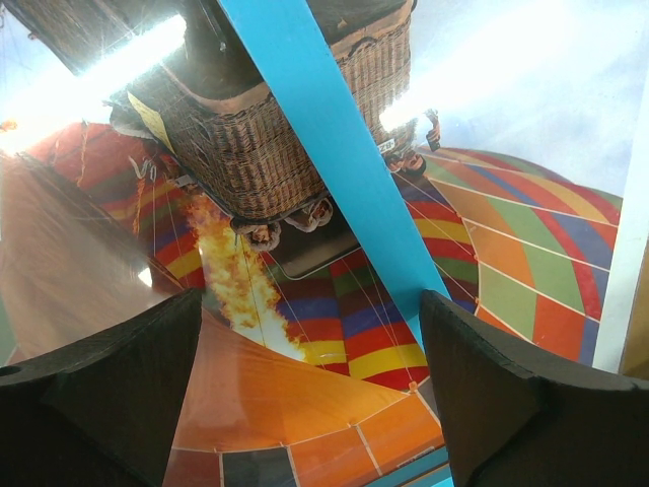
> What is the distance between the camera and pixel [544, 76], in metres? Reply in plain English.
Pixel [544, 76] appears at a camera distance of 0.141 m.
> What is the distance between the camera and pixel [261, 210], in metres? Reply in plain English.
Pixel [261, 210] appears at a camera distance of 0.147 m.
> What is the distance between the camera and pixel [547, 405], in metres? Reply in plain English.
Pixel [547, 405] appears at a camera distance of 0.063 m.
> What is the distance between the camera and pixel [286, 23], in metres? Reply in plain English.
Pixel [286, 23] appears at a camera distance of 0.100 m.
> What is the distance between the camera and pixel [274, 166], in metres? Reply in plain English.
Pixel [274, 166] appears at a camera distance of 0.140 m.
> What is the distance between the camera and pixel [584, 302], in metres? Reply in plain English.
Pixel [584, 302] appears at a camera distance of 0.193 m.
